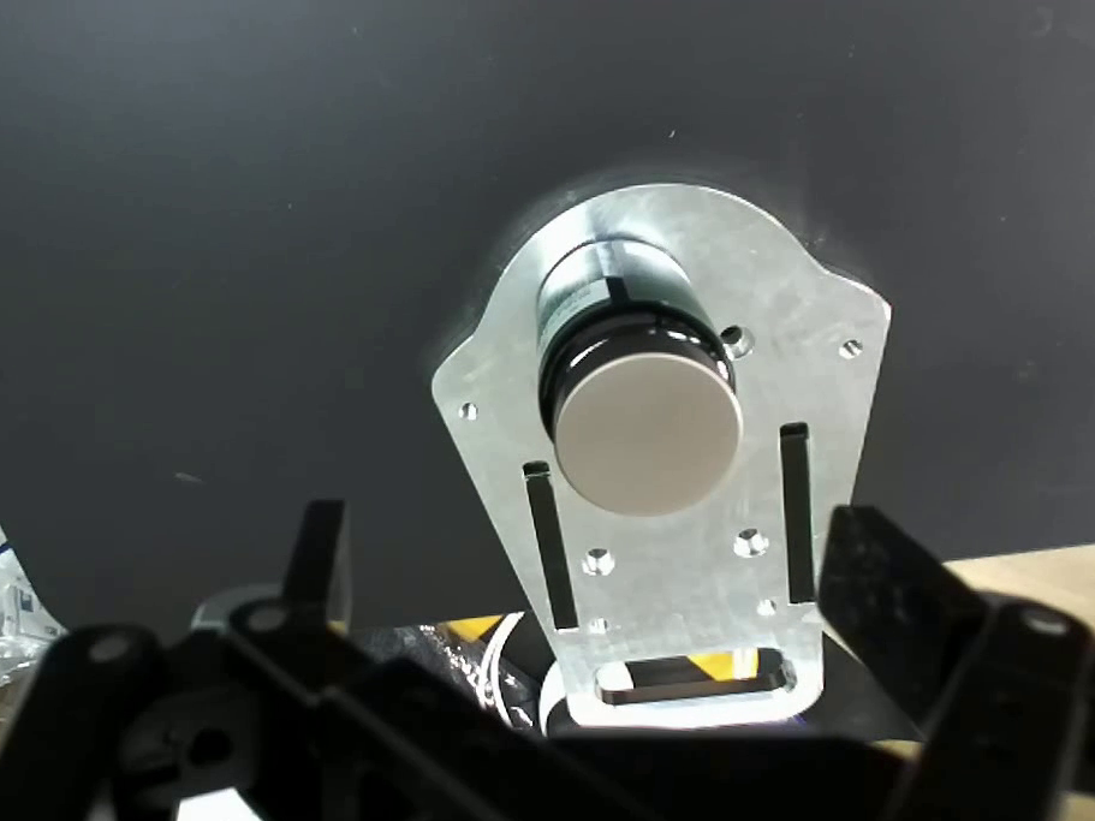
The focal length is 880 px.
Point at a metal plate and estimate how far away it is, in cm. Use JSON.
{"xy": [691, 599], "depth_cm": 42.9}
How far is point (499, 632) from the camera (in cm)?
69.3
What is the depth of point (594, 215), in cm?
34.9
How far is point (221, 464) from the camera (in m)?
0.45
